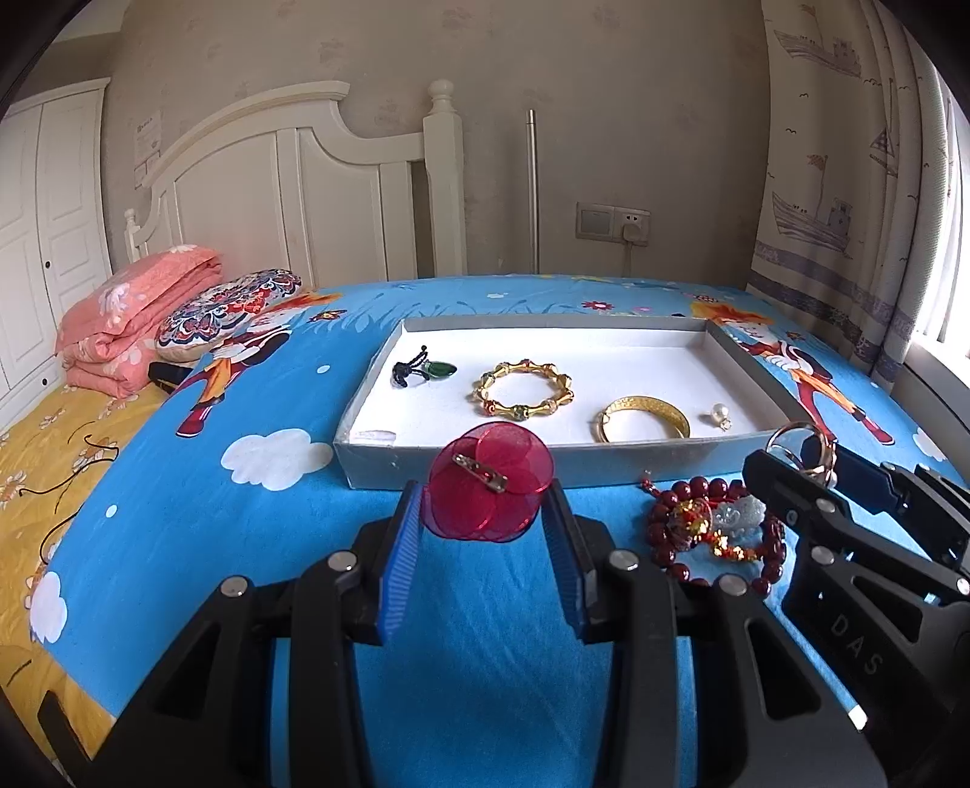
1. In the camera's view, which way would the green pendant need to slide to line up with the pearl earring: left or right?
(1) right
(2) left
(1)
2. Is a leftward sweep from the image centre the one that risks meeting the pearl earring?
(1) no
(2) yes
(1)
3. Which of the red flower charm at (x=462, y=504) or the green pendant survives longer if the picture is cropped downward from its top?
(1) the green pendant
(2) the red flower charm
(2)
